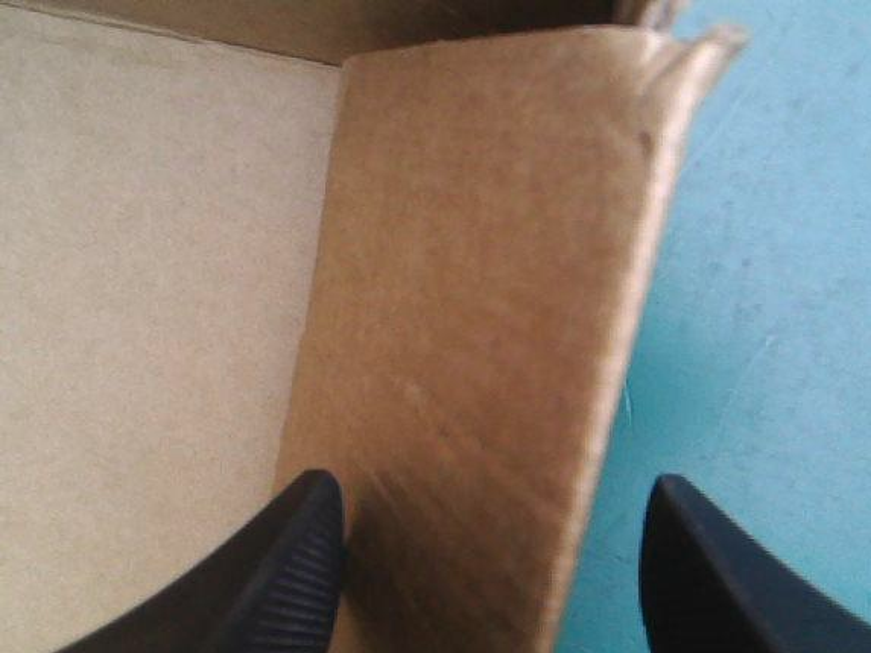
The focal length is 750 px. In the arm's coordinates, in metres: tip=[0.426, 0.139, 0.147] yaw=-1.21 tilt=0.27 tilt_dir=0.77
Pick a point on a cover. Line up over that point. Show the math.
Cover: at (471, 274)
Going straight down, the gripper lands at: (493, 526)
Error right in the image ≈ -0.003 m
Error up in the image ≈ 0.041 m
Image right, in the arm's axes = (cos(yaw), sin(yaw)) = (cos(-1.21), sin(-1.21)) = (0.353, -0.936)
Image up, in the arm's axes = (-sin(yaw), cos(yaw)) = (0.936, 0.353)
Move = error right × image right + error up × image up = -0.003 × (0.353, -0.936) + 0.041 × (0.936, 0.353) = (0.037, 0.017) m
New position = tip + move = (0.426, 0.139) + (0.037, 0.017) = (0.463, 0.156) m
Length of the move = √(0.037² + 0.017²) = 0.041 m
Lined up before moving (within 0.02 m)? 0.041 ≥ 0.02, so no
